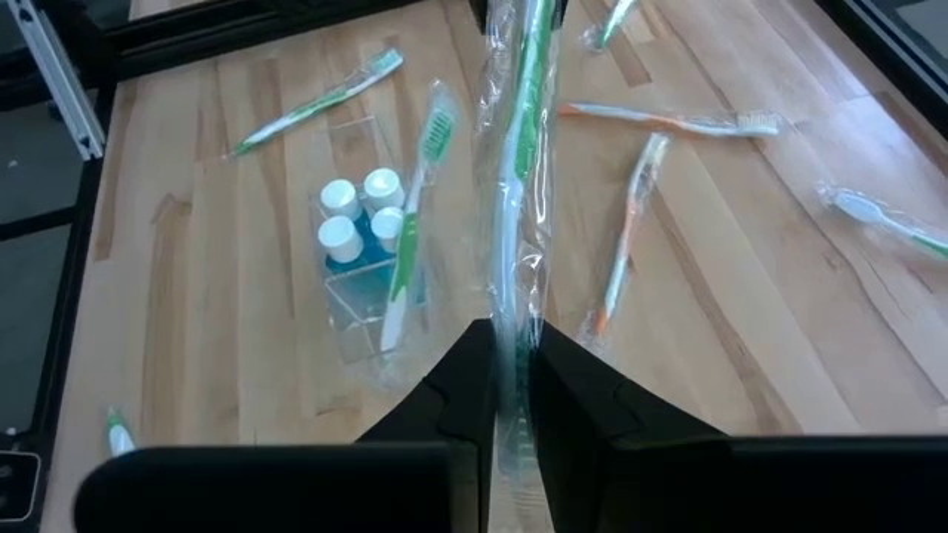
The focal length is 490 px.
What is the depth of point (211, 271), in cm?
40.4
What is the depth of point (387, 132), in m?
0.45
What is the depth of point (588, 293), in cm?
35.7
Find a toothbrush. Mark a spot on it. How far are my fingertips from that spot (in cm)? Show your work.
Where the fingertips would meet: at (517, 346), depth ≈ 10.9 cm
Toothbrush: at (387, 61), depth ≈ 47.9 cm
Forward = object depth - fingertip depth = 47.9 - 10.9 = 37.0 cm
Right of the fingertips ≈ -9.3 cm
Down from the fingertips ≈ -22.0 cm
Straight-line distance = √(forward² + right² + down²) = √(37.0² + (-9.3)² + (-22.0)²) = 44.0 cm
